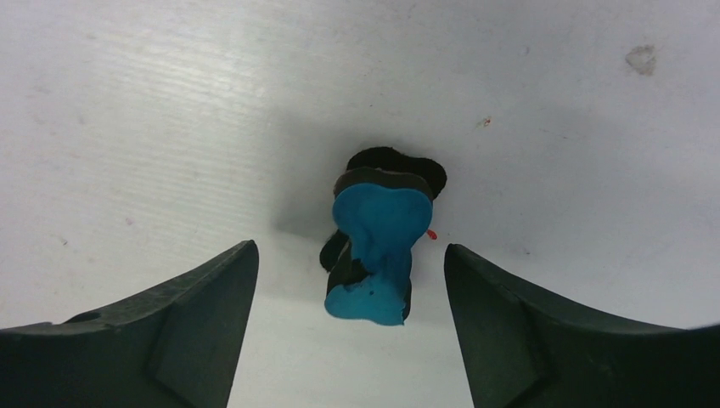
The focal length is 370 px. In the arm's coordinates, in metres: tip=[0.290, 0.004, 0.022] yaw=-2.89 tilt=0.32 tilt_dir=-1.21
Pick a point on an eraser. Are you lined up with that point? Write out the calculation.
Eraser: at (377, 246)
Going straight down, the gripper lands at: (349, 248)
Error right in the picture: about 0.011 m
Error up in the picture: about 0.007 m
Picture right, in the arm's axes = (cos(yaw), sin(yaw)) = (cos(-2.89), sin(-2.89)) = (-0.969, -0.249)
Picture up, in the arm's axes = (-sin(yaw), cos(yaw)) = (0.249, -0.969)
Move = error right * picture right + error up * picture up = 0.011 * (-0.969, -0.249) + 0.007 * (0.249, -0.969) = (-0.009, -0.010) m
Goal = tip + move = (0.290, 0.004) + (-0.009, -0.010) = (0.281, -0.006) m
Distance to move = sqrt((-0.009)^2 + (-0.010)^2) = 0.013 m
Lined up (within 0.02 m)? 0.013 < 0.02, so yes
